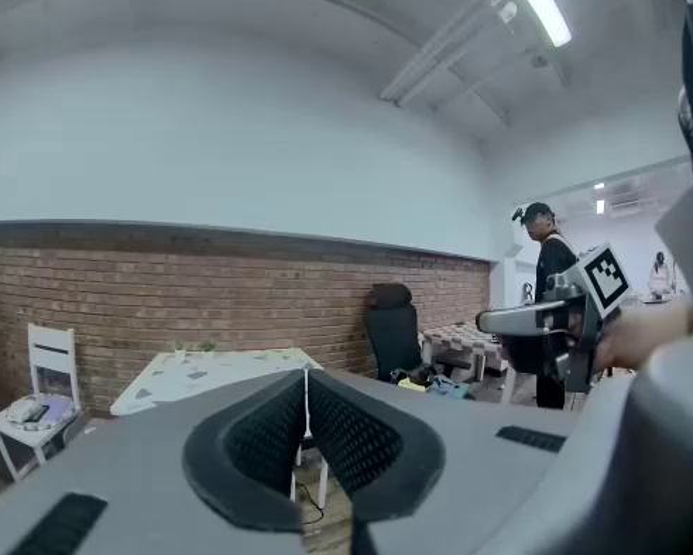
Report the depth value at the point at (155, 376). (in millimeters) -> 596
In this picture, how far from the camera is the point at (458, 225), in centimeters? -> 202.4
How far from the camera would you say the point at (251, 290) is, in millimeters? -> 1128
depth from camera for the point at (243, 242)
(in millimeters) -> 1108
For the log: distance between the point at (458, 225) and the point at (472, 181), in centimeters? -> 80.5
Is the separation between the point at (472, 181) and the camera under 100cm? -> no
